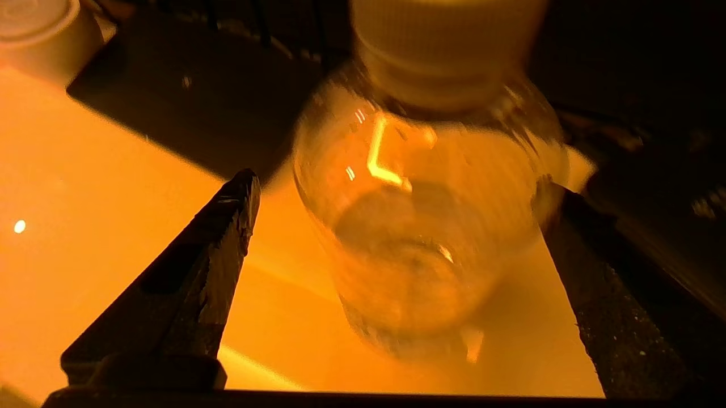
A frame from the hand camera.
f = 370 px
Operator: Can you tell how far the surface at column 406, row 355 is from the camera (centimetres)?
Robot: approx. 20.7 cm
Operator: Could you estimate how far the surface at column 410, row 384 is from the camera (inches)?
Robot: approx. 7.8 in
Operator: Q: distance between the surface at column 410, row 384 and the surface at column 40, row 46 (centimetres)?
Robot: approx. 35.2 cm
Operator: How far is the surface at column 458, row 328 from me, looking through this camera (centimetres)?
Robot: approx. 21.1 cm
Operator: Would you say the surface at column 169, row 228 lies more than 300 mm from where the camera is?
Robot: no
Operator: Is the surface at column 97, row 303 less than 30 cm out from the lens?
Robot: yes
